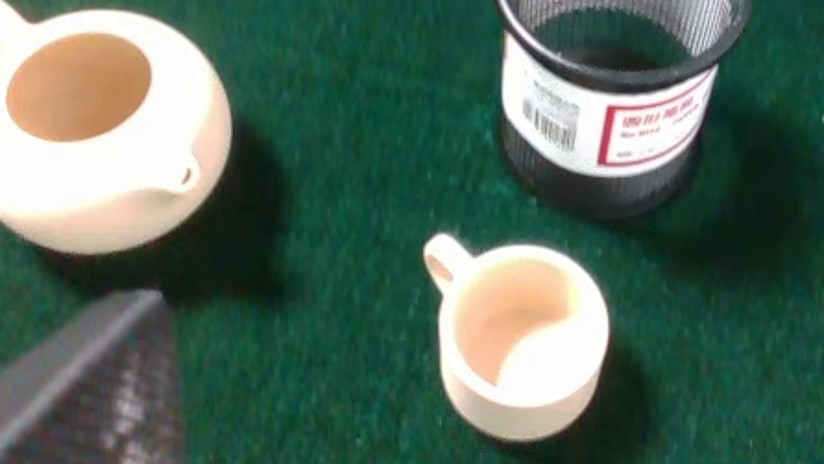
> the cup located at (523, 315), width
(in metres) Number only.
0.055
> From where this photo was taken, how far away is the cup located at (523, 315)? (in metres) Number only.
0.407
